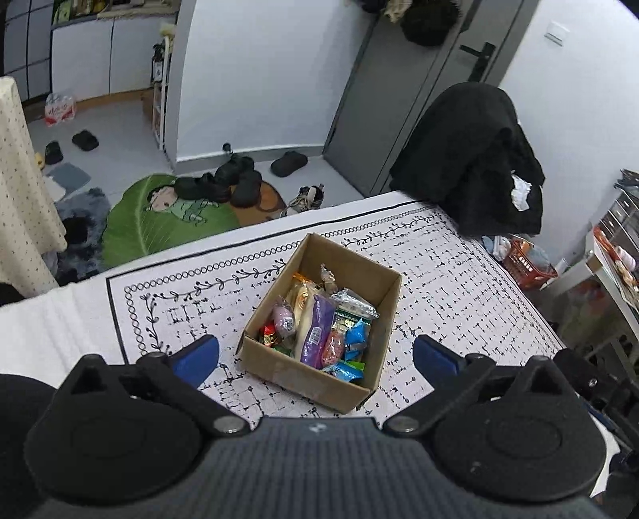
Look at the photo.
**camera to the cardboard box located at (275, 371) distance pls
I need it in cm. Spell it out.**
thirty-two centimetres

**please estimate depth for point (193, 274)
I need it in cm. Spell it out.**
forty-three centimetres

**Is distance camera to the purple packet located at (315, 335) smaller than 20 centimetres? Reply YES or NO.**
NO

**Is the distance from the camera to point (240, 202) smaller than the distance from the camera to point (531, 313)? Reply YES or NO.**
NO

